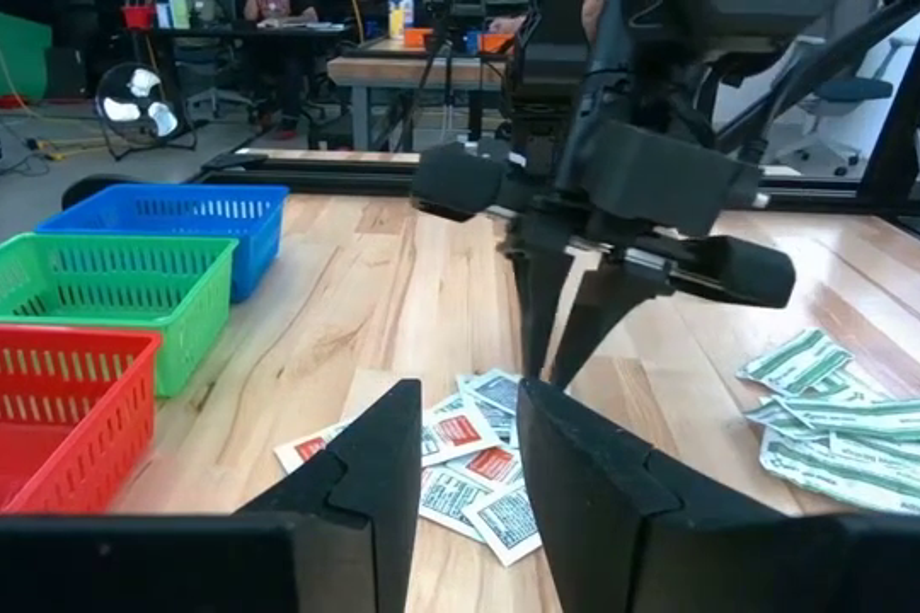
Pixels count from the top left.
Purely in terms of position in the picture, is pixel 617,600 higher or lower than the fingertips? Lower
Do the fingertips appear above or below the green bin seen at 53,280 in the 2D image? Below
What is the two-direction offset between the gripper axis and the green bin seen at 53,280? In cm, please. Left: 26.8 centimetres; down: 5.4 centimetres
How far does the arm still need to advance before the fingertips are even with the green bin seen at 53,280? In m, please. About 0.268 metres
